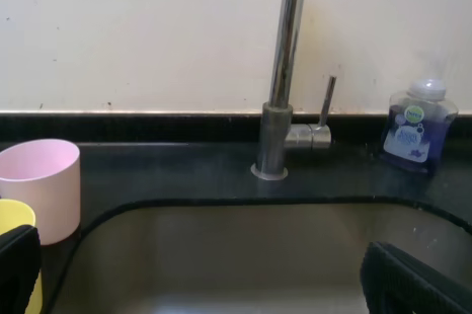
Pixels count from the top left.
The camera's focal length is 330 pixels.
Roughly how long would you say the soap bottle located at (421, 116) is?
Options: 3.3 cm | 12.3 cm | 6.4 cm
12.3 cm
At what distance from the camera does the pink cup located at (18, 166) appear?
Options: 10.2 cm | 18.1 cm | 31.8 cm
31.8 cm
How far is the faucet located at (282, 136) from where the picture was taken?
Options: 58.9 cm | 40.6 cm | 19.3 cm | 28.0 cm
40.6 cm
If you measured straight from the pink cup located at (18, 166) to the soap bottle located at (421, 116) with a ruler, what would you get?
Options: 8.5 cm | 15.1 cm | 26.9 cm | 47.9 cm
47.9 cm
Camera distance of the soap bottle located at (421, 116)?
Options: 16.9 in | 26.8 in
16.9 in
